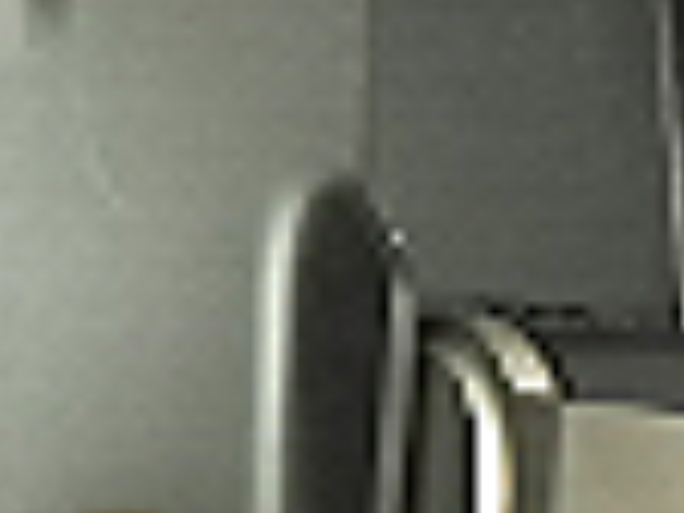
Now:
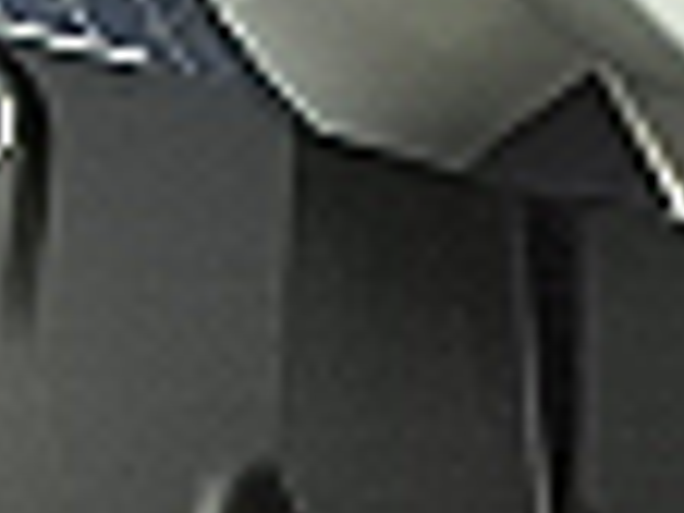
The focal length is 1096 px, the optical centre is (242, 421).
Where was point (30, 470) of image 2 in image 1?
[72, 188]
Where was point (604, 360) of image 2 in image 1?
out of view
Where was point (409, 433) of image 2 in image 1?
[522, 152]
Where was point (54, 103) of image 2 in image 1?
out of view
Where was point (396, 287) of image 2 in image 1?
out of view
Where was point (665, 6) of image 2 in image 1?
out of view
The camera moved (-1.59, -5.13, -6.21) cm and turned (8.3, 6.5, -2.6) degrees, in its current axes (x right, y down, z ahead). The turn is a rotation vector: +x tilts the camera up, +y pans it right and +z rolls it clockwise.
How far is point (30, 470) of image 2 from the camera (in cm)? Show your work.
Match in image 1: (72, 188)
Lens distortion: small
With the camera's turn undone = (72, 188) rotated by (-8.3, -6.5, 2.6) degrees = (-46, 336)
Parallax in y = 336 - 470 = -134 px
Pixels from centre = 336 - 421 = -85 px
Depth = (focal length * move down - pixels from centre * move ahead) / parallax = (1096 * (-5.13) - (-85) * (-6.21)) / (-134) = (-5622.48 - 527.85) / (-134) = -6150.33 / (-134) = 45.9 cm
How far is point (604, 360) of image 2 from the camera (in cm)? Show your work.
Match in image 1: out of view, so can't triangulate
Depth ≈ 61.3 cm
